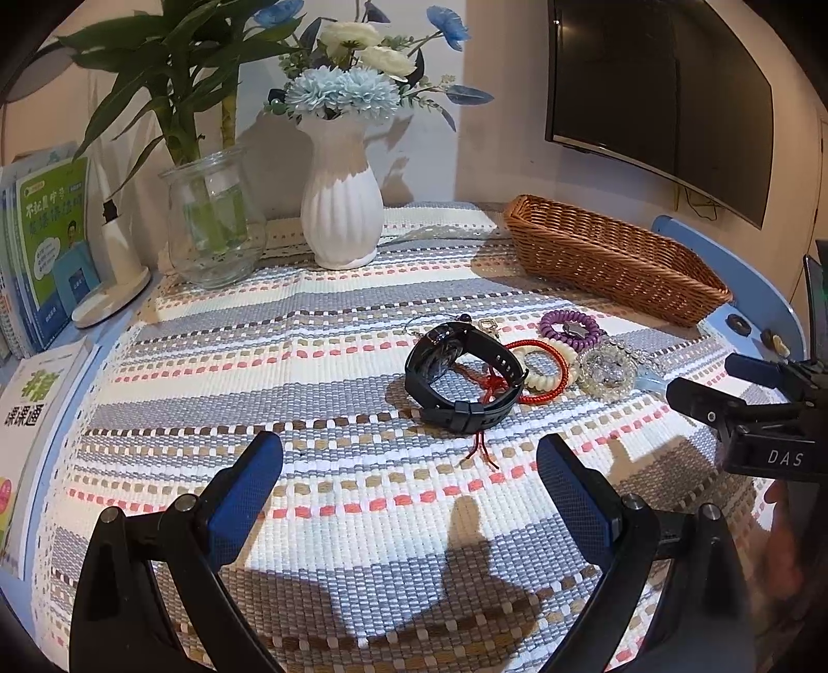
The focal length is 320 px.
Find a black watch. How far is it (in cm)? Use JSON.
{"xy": [446, 342], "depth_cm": 18.8}
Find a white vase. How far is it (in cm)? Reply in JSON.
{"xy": [343, 218], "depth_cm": 29.6}
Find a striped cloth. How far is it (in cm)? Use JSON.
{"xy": [389, 552], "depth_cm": 12.3}
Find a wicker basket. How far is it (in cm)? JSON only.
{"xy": [625, 262], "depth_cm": 24.8}
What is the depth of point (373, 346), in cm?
23.9
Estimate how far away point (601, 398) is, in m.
0.195
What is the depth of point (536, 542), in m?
0.123
